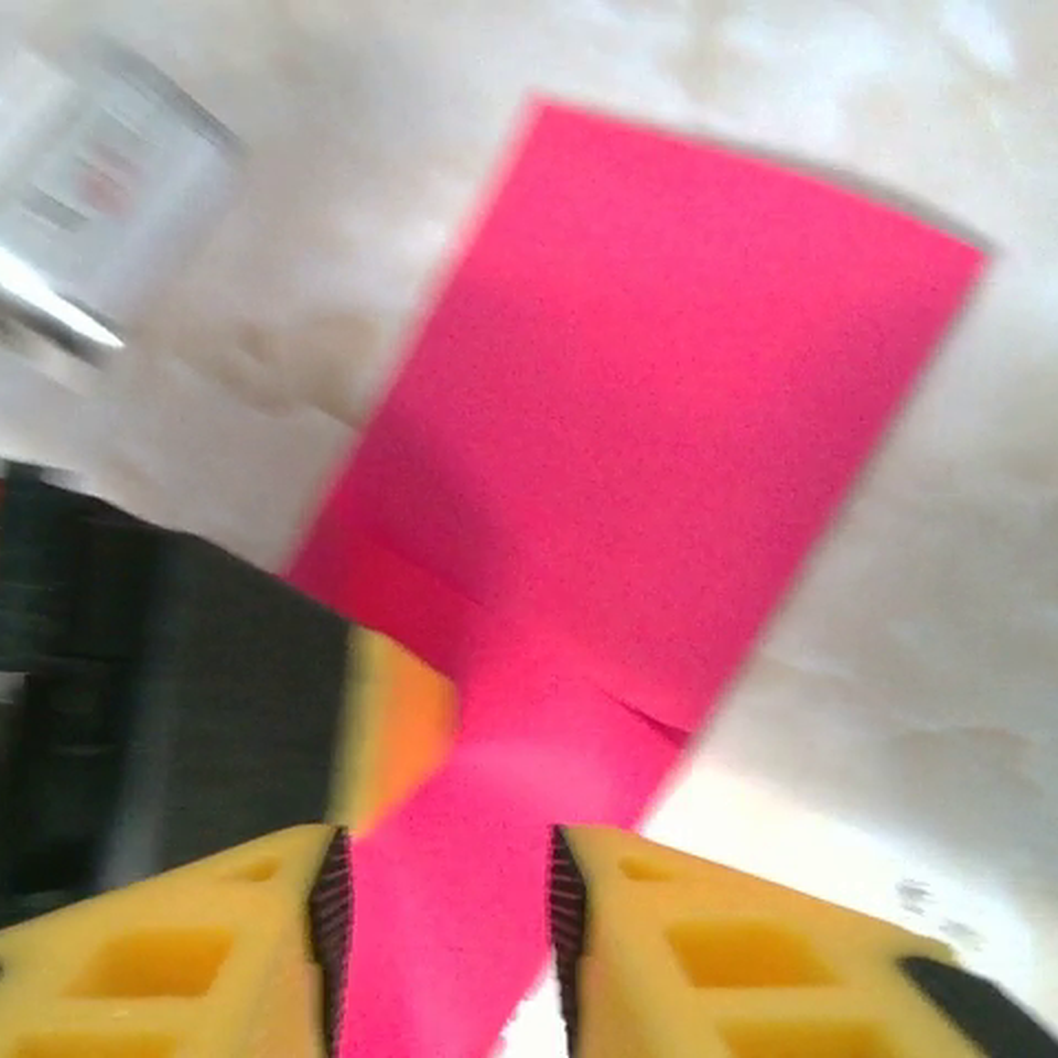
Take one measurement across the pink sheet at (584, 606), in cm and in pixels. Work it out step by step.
Actual size ~ 9.1 cm
Opposite edges: (346, 469), (722, 686)
Size in the image = sqrt((722 - 346)**2 + (686 - 469)**2) = 434 px
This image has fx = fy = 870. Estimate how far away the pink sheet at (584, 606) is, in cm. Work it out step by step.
Depth = focal length * actual size / size in the image = 870 * 9.1 / 434 = 18.2 cm
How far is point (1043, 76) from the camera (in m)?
0.146
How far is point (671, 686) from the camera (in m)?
0.158
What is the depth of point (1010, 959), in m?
0.133
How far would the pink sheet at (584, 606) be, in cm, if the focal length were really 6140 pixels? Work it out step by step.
Depth = focal length * actual size / size in the image = 6140 * 9.1 / 434 = 128.7 cm
